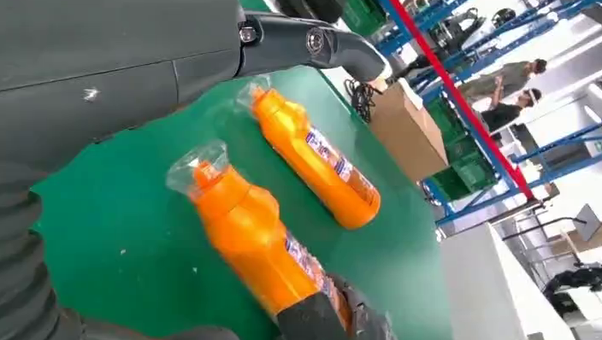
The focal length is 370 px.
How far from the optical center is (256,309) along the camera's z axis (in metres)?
0.393

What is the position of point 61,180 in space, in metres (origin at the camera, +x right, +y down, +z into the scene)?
(-0.196, 0.009, 0.294)

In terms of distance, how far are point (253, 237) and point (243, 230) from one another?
1.1 centimetres

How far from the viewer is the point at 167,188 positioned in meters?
0.374

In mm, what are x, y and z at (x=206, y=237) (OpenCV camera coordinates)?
(-99, 70, 383)

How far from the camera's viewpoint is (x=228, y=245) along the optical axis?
33.7 cm

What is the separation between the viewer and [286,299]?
1.110 feet

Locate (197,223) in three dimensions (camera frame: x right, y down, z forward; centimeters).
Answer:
(-10.8, 5.6, 38.2)

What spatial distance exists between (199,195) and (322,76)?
569 millimetres

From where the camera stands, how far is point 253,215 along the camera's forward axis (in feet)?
1.128

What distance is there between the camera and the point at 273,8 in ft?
2.615

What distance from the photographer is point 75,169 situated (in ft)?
1.006

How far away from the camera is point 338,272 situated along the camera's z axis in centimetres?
53.3

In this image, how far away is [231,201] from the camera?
344 mm
